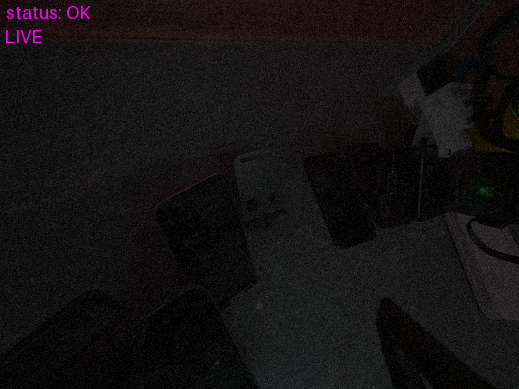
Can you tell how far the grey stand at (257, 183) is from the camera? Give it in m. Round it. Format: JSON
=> {"result_m": 0.28}
